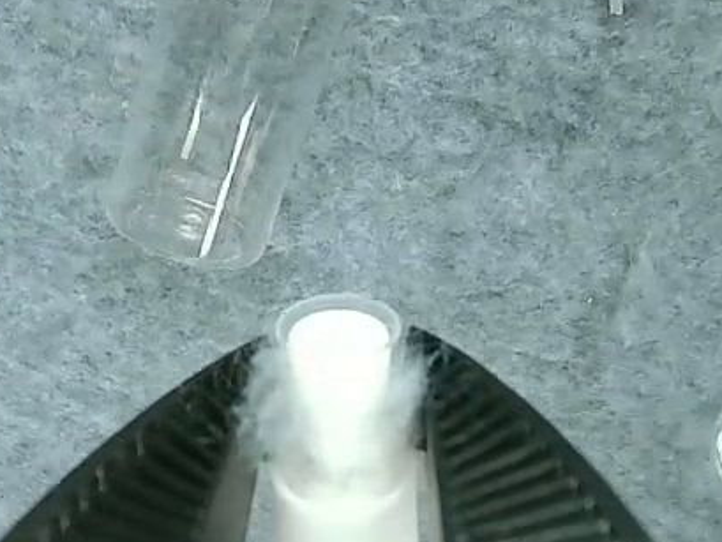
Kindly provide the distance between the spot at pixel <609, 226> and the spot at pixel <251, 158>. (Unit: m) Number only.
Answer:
0.103
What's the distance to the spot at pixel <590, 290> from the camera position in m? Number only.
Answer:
0.239
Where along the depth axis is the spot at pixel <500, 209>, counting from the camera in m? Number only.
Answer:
0.228
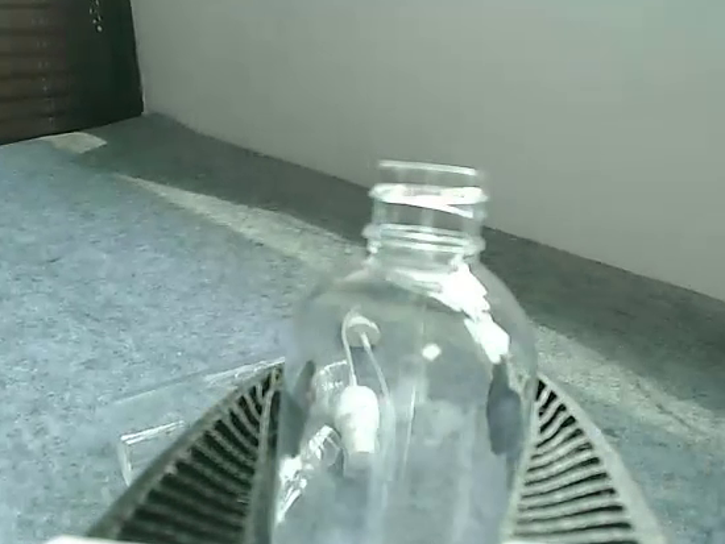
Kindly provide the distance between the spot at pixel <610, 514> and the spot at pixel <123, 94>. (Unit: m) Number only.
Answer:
0.752
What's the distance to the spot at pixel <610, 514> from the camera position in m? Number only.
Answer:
0.083
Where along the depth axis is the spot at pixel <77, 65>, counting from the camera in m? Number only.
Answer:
0.666
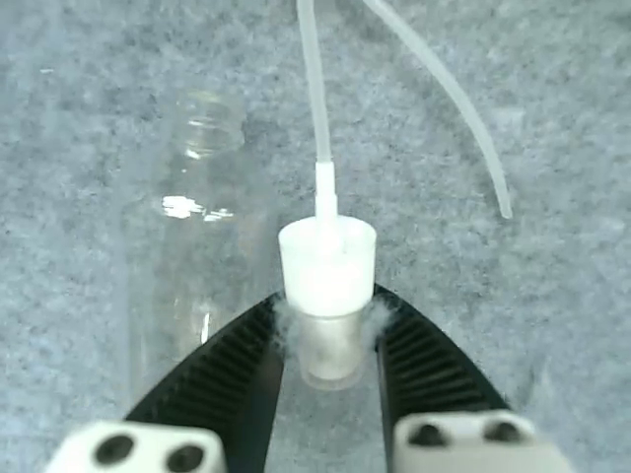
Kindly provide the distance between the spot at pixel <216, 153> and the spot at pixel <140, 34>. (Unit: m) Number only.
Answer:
0.036
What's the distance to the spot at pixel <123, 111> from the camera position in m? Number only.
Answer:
0.126
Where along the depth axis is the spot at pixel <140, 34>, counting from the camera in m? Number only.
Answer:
0.116
